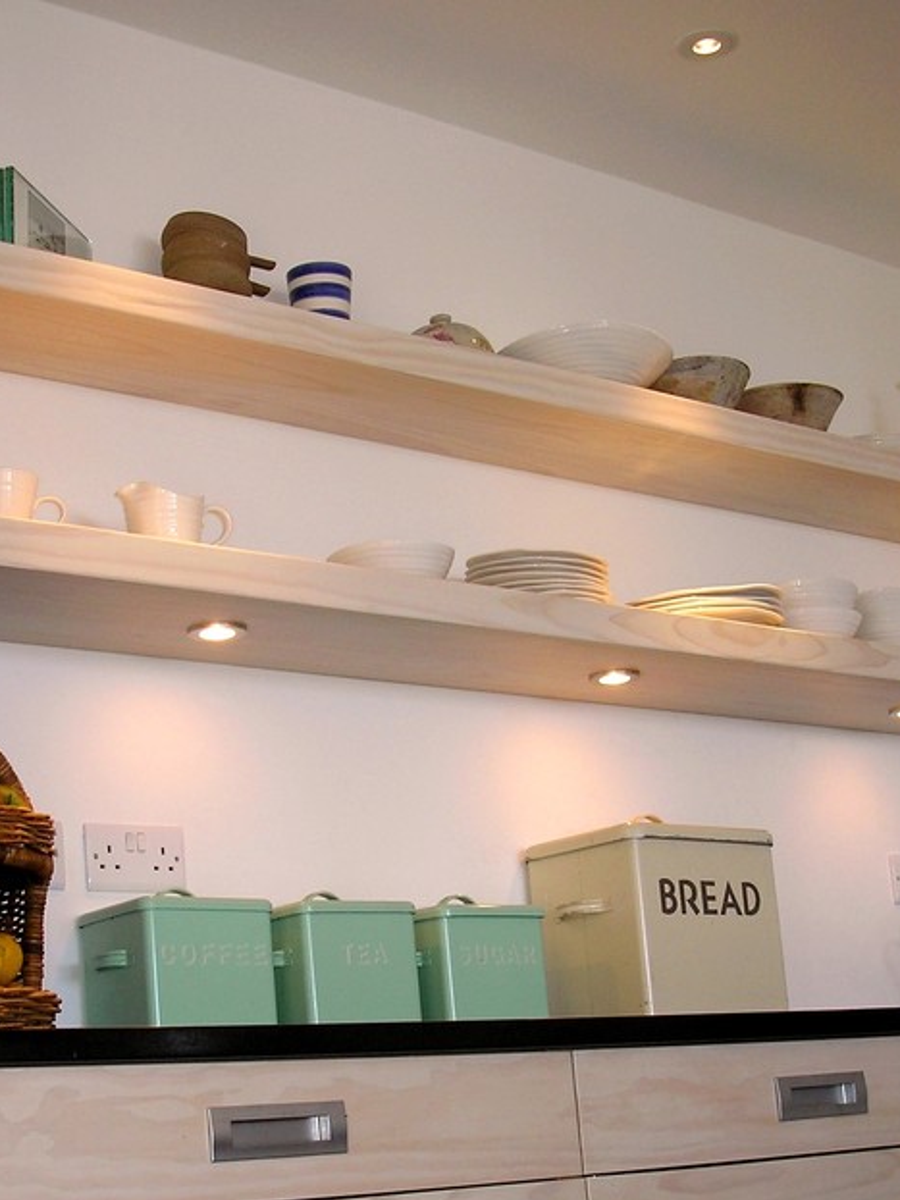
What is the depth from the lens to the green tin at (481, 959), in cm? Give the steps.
Edges: (415, 958), (545, 959)
Physical span parallel to the image plane ≈ 18.7 cm
Span in pixels = √((545 − 415)² + (959 − 958)²) = 130 px
Focal length ≈ 1820 px
Distance = focal length × physical span ÷ span in pixels = 1820 × 18.7 ÷ 130 = 261.8 cm
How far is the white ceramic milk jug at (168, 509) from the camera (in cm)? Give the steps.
Edges: (119, 503), (234, 526)
Physical span parallel to the image plane ≈ 16.0 cm
Span in pixels = √((234 − 119)² + (526 − 503)²) = 117 px
Distance = focal length × physical span ÷ span in pixels = 1820 × 16.0 ÷ 117 = 248.9 cm
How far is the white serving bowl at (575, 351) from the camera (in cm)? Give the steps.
Edges: (519, 338), (665, 369)
Physical span parallel to the image plane ≈ 24.9 cm
Span in pixels = √((665 − 519)² + (369 − 338)²) = 149 px
Distance = focal length × physical span ÷ span in pixels = 1820 × 24.9 ÷ 149 = 304.1 cm
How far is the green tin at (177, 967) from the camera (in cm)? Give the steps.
Edges: (78, 961), (274, 962)
Physical span parallel to the image plane ≈ 25.3 cm
Span in pixels = √((274 − 78)² + (962 − 961)²) = 196 px
Distance = focal length × physical span ÷ span in pixels = 1820 × 25.3 ÷ 196 = 234.9 cm
